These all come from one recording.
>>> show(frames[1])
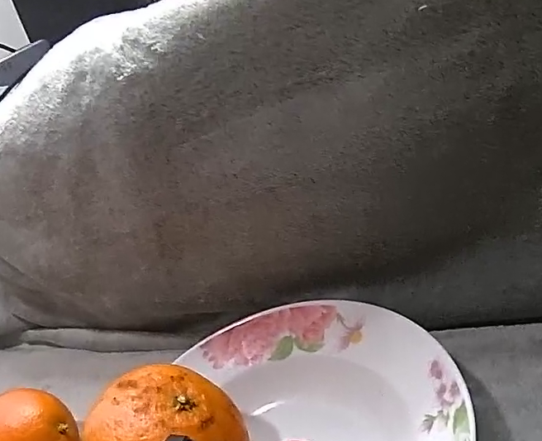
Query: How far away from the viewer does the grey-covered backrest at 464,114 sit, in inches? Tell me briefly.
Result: That's 7 inches.
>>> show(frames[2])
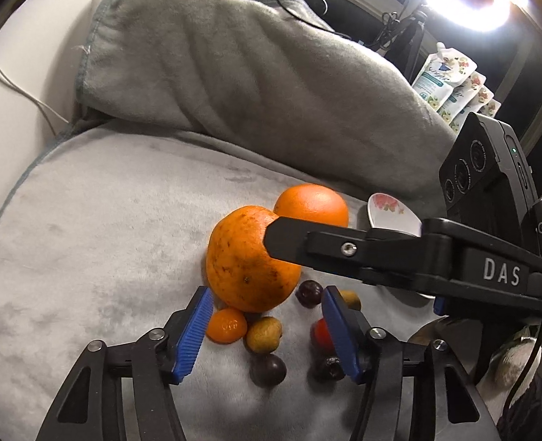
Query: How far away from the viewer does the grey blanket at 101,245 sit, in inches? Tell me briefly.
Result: It's about 5 inches away.
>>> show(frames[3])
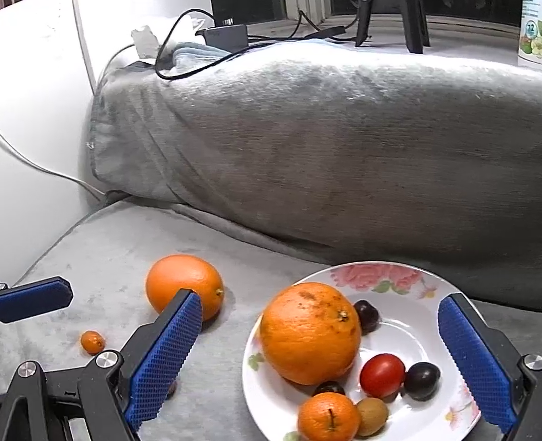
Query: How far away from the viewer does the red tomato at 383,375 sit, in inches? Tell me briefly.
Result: Depth: 7 inches.
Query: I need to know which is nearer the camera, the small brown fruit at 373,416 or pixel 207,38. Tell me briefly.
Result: The closer one is the small brown fruit at 373,416.
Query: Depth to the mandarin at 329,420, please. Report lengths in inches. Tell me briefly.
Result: Maybe 6 inches.
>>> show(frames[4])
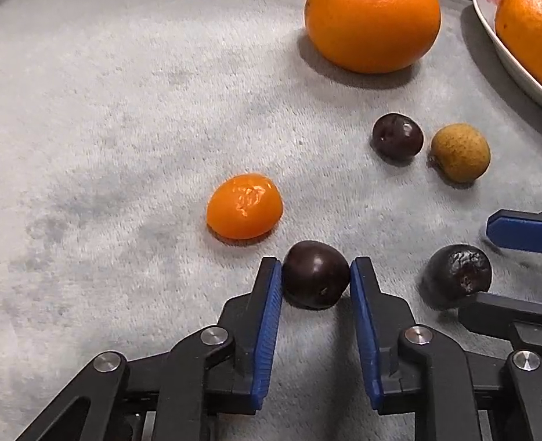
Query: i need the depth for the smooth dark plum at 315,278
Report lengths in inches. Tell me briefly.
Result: Looks like 5 inches.
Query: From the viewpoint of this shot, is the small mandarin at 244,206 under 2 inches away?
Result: no
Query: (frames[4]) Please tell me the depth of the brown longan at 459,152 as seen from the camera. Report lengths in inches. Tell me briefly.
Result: About 6 inches.
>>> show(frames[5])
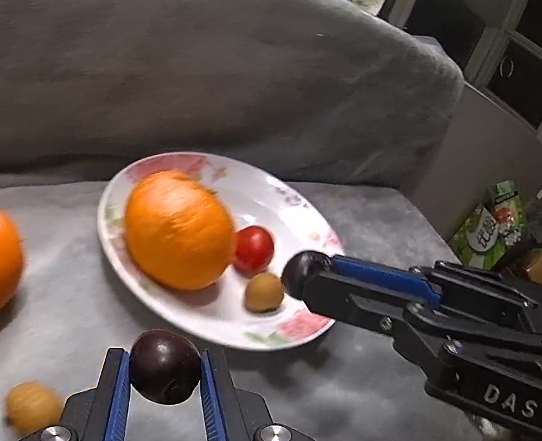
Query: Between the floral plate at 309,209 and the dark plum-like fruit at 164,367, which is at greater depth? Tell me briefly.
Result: Farther: the floral plate
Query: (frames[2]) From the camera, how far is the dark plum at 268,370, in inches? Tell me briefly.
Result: Roughly 5 inches from the viewpoint.
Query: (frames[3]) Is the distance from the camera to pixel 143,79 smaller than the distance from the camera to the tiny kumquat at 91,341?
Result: no
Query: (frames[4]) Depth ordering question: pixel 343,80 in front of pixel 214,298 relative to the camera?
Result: no
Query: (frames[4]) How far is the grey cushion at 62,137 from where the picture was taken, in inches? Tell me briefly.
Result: Somewhere near 6 inches.
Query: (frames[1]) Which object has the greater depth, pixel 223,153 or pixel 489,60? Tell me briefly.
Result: Probably pixel 223,153.
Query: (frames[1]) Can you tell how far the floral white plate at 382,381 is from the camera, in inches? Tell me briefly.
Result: I'd estimate 8 inches.
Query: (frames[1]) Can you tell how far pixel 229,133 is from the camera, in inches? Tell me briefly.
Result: It's roughly 9 inches from the lens.
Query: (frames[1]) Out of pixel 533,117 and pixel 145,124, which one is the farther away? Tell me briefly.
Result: Looks like pixel 145,124.
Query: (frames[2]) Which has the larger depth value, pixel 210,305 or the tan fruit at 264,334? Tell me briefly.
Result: That's the tan fruit at 264,334.
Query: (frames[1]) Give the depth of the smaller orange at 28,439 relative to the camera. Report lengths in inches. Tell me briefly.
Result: About 10 inches from the camera.
